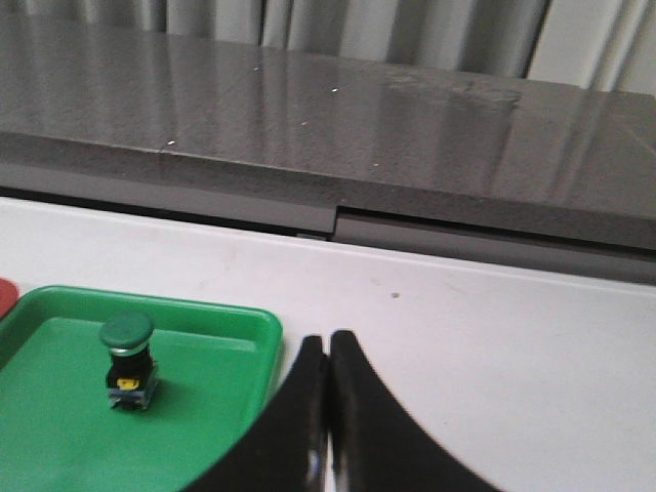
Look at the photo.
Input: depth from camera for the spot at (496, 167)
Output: The spot at (496, 167) appears at a camera distance of 0.667m.
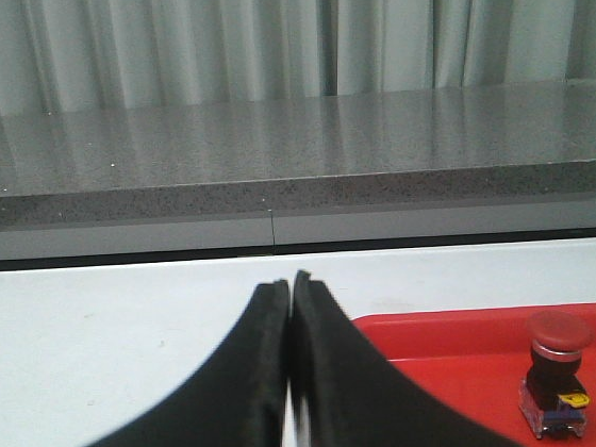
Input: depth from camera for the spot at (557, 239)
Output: The spot at (557, 239) appears at a camera distance of 0.641m.
